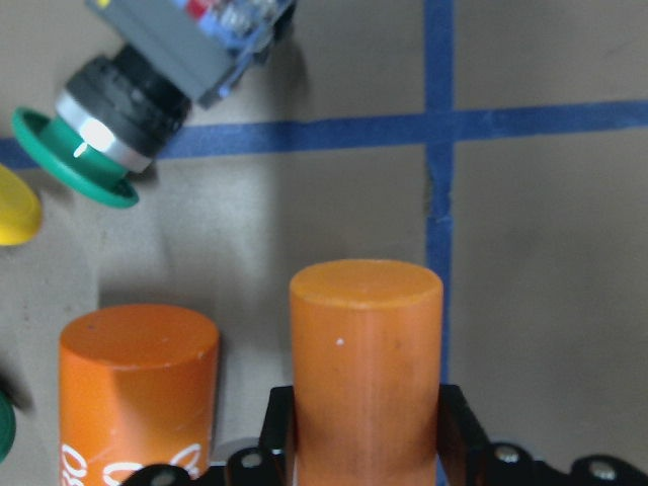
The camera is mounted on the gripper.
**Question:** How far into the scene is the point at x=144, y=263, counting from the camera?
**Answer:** Looks like 165 mm.

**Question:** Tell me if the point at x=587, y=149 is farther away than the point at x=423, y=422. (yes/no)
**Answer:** yes

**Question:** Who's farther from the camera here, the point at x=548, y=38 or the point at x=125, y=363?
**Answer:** Probably the point at x=548, y=38.

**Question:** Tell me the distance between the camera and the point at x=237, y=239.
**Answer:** It's about 166 mm away.

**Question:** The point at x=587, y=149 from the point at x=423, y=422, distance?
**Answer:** About 115 mm apart.

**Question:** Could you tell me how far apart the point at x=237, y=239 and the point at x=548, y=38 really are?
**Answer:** Just about 127 mm.

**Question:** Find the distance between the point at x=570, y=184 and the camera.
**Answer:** 173 mm.

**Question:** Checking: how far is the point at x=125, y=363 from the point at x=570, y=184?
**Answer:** Best guess: 161 mm.

